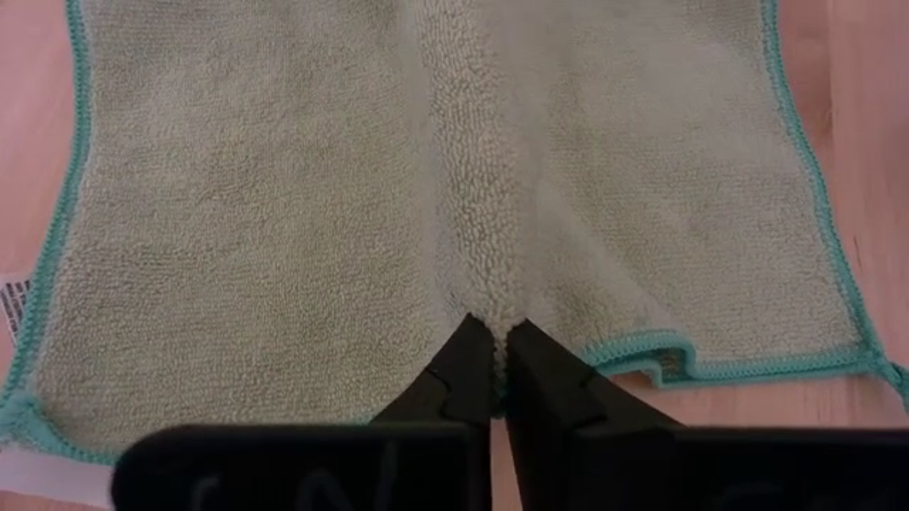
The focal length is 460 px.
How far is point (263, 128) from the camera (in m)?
0.177
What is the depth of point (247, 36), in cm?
18.9
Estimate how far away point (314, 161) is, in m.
0.175
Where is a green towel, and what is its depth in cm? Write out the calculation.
Position in the image: (371, 168)
Edge pixels: (50, 231), (833, 231)
Size in pixels = 833 - 50 = 783 px
Actual size: about 29.2 cm
Distance = focal length * actual size / size in pixels = 460 * 29.2 / 783 = 17.2 cm
